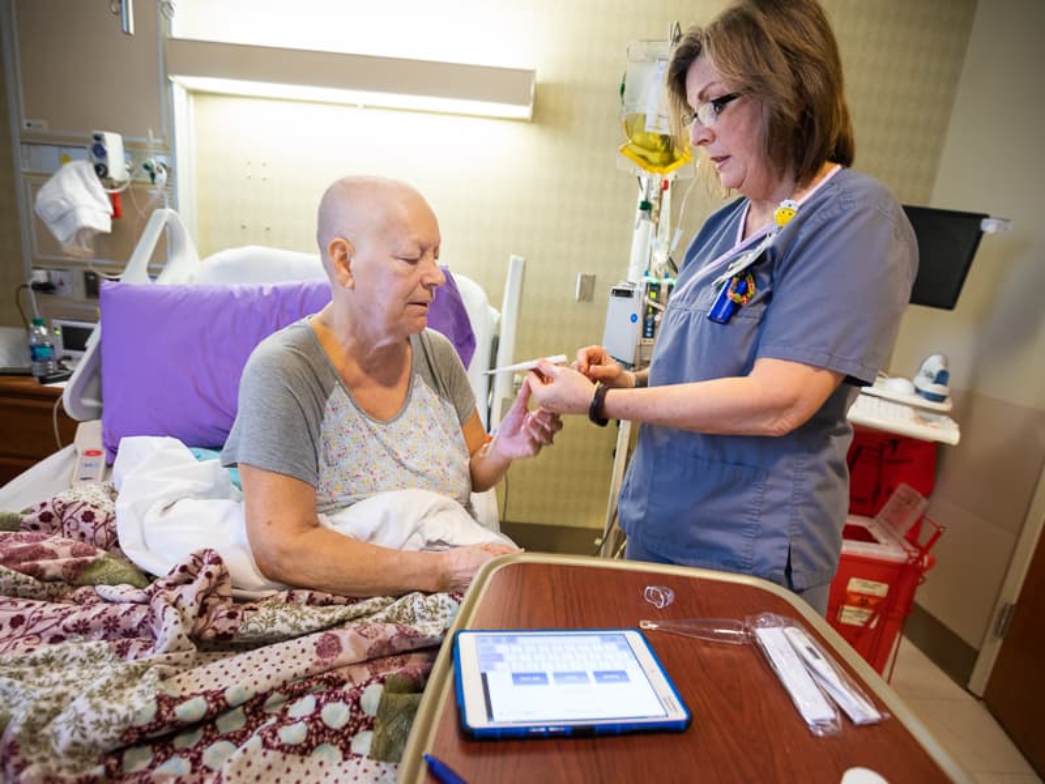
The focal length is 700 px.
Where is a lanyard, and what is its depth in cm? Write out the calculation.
Location: (759, 234)
Edge pixels: (711, 284), (840, 166)
Size in pixels = sqrt((840 - 711)**2 + (284 - 166)**2) = 175 px
Real size ~ 24.6 cm
Distance from the camera = focal length * real size / size in pixels = 700 * 24.6 / 175 = 98.4 cm
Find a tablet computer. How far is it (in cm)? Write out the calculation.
Location: (563, 684)
Edge pixels: (456, 676), (675, 691)
Size in pixels = sqrt((675 - 456)**2 + (691 - 676)**2) = 220 px
Real size ~ 21.2 cm
Distance from the camera = focal length * real size / size in pixels = 700 * 21.2 / 220 = 67.5 cm
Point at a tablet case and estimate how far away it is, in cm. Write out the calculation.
Location: (566, 725)
Edge pixels: (453, 684), (689, 710)
Size in pixels = sqrt((689 - 453)**2 + (710 - 684)**2) = 237 px
Real size ~ 21.2 cm
Distance from the camera = focal length * real size / size in pixels = 700 * 21.2 / 237 = 62.6 cm
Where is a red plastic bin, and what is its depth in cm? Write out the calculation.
Location: (882, 574)
Edge pixels: (857, 652), (908, 485)
Size in pixels = sqrt((908 - 857)**2 + (652 - 485)**2) = 175 px
Real size ~ 44.8 cm
Distance from the camera = focal length * real size / size in pixels = 700 * 44.8 / 175 = 179.2 cm
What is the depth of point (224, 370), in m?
1.571
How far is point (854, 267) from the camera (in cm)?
89.2
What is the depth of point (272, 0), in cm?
215.1
